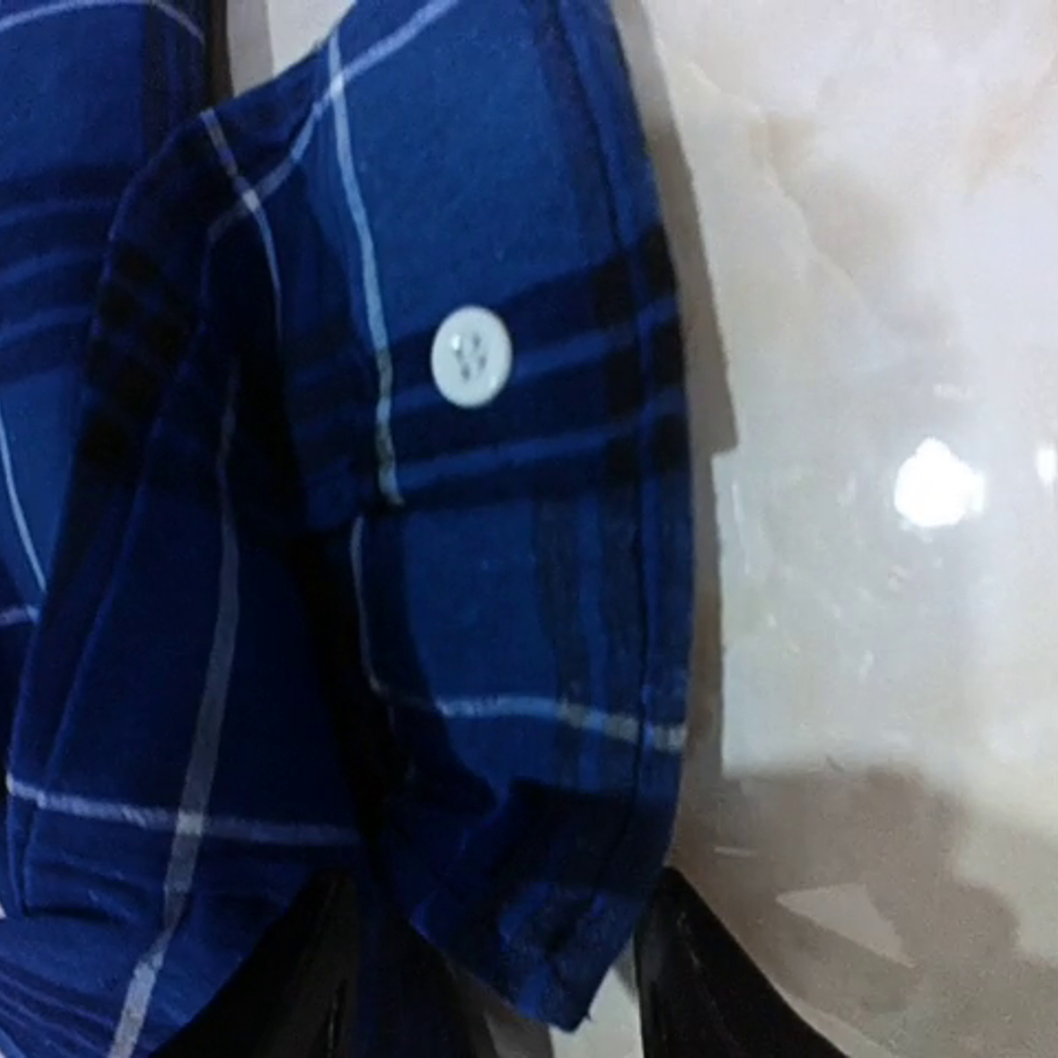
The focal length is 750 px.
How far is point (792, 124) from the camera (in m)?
0.067
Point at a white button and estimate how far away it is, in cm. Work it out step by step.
Location: (472, 353)
Edges: (472, 307), (472, 406)
Span in pixels = 406 − 307 = 99 px
Physical span ≈ 1.2 cm
Distance = focal length × physical span / span in pixels = 750 × 1.2 / 99 = 9.1 cm
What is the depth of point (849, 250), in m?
0.066
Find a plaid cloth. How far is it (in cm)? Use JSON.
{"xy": [258, 616], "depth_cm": 10.6}
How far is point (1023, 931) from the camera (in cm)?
5.9
